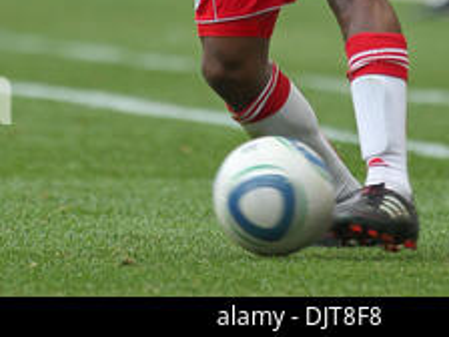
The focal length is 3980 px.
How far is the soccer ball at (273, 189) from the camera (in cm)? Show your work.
Opposite edges: (212, 196), (335, 196)
Real span ~ 28.3 cm
Span in the image = 335 - 212 = 123 px
Distance from the camera = focal length * real span / span in the image = 3980 * 28.3 / 123 = 915.7 cm
